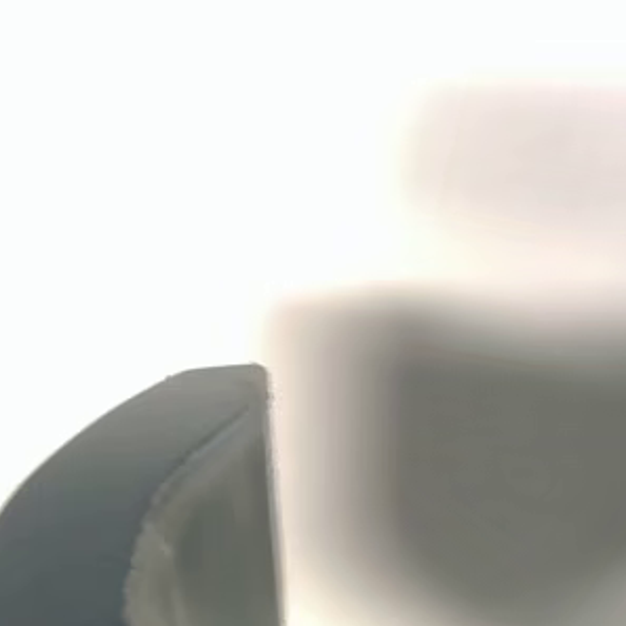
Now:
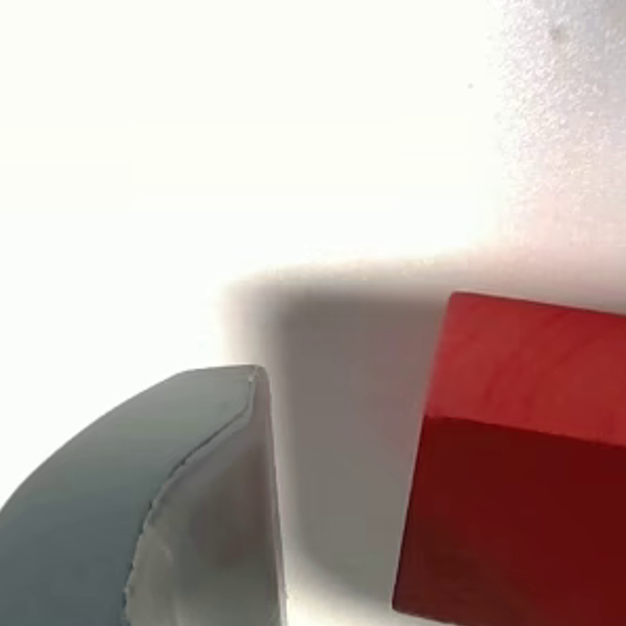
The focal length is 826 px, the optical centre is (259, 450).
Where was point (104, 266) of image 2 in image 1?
out of view
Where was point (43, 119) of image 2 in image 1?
out of view
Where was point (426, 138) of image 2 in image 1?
out of view
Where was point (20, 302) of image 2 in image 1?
out of view
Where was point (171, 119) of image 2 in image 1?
out of view
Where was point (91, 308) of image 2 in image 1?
out of view
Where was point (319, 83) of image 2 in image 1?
out of view
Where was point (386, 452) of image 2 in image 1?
out of view
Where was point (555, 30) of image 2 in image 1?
out of view
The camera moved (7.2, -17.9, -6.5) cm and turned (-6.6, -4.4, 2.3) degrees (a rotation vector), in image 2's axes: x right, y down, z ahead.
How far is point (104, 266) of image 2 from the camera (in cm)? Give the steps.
Same point in image 1: out of view, so can't triangulate
Depth by eye ≈ 15.9 cm
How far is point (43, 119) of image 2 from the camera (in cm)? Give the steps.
Same point in image 1: out of view, so can't triangulate
Depth by eye ≈ 14.5 cm
